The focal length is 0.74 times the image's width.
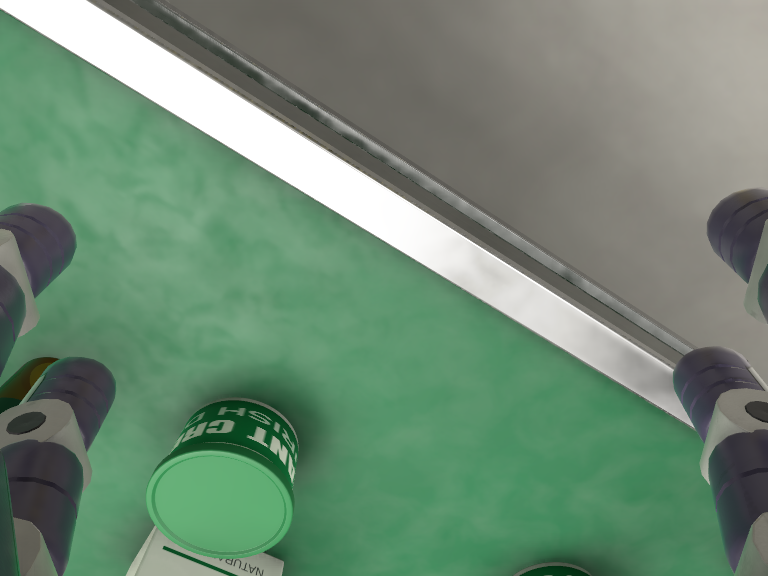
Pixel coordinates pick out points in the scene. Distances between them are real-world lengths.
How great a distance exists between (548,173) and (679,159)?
0.276 m

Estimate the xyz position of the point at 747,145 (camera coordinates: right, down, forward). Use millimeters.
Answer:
(765, -300, 1205)

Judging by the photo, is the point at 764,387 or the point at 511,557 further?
the point at 511,557

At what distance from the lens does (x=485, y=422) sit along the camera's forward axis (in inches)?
19.72

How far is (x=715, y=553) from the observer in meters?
0.567

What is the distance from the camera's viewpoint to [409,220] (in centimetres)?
40.4

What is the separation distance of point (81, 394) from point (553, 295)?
1.077 ft

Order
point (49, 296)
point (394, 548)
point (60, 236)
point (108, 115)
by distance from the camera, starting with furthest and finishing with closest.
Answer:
point (394, 548)
point (49, 296)
point (108, 115)
point (60, 236)

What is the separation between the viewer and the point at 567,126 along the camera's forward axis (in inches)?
46.89

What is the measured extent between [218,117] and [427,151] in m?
0.882

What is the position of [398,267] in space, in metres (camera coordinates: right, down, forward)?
(0.011, -0.016, 0.439)

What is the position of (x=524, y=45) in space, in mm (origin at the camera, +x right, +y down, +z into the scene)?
(276, -477, 1126)

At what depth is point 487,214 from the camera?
100.6 cm

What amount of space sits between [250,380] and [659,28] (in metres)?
1.072

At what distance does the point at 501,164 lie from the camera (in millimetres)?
1226

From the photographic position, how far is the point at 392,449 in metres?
0.514

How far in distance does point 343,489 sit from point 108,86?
1.267ft

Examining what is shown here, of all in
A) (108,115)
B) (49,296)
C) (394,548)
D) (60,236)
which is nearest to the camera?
(60,236)

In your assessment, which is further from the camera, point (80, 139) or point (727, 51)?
point (727, 51)

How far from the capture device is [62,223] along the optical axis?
186 millimetres

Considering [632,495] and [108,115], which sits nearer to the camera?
[108,115]

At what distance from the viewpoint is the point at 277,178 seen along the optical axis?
410mm

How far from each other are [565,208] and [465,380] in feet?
2.916
